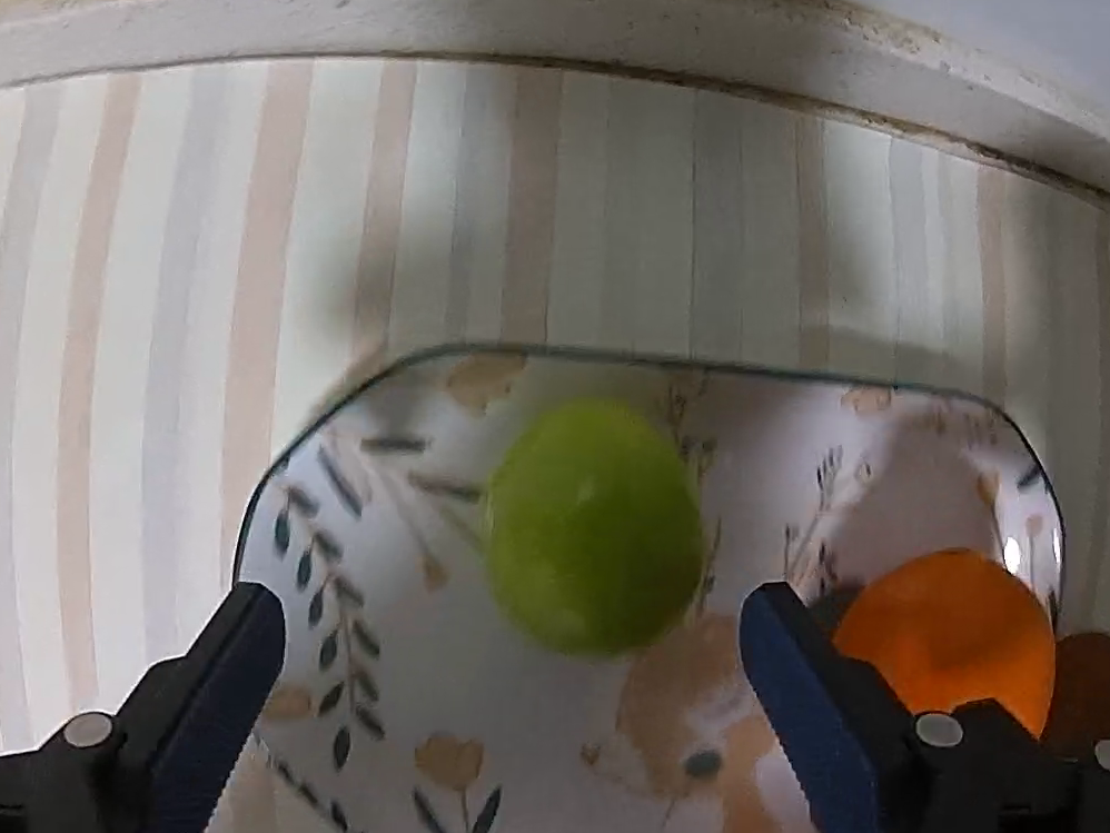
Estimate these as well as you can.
Judging by the photo, is the large orange @ [950, 637] more to the left or more to the right than the wall ledge @ [505, 3]?
Answer:
right
Horizontal direction for moving the green apple @ [594, 526] to the floral plate @ [394, 737]? (left/right)
Answer:
left
I'm curious, is the green apple @ [594, 526] wider than 1 in? Reply YES or NO.
Answer:
YES
To place the green apple @ [594, 526] at the floral plate @ [394, 737], would a person move it down or up in the picture?
Answer:
down
As seen in the frame, should the floral plate @ [394, 737] be carried up or down to reach the wall ledge @ [505, 3]?
Answer:
up
